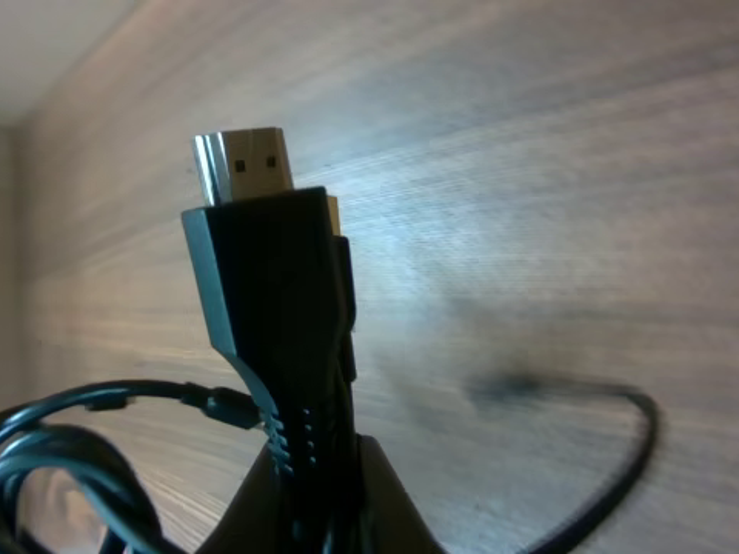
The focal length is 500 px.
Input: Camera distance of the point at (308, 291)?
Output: 7.7 centimetres
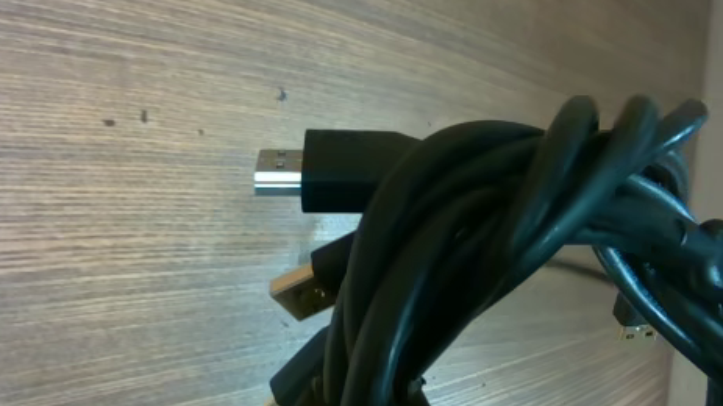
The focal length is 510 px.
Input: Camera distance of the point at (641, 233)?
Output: 9.0 centimetres
